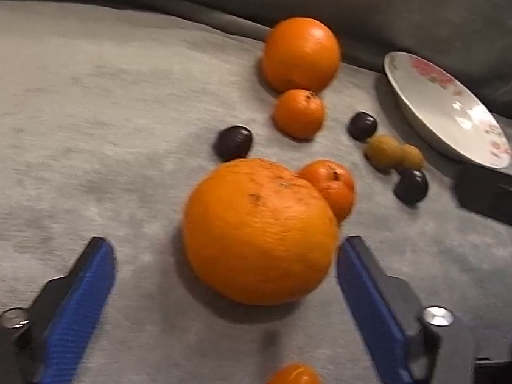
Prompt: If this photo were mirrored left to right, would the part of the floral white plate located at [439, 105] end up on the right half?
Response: no

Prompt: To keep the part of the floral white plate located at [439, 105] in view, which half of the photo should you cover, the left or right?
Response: left

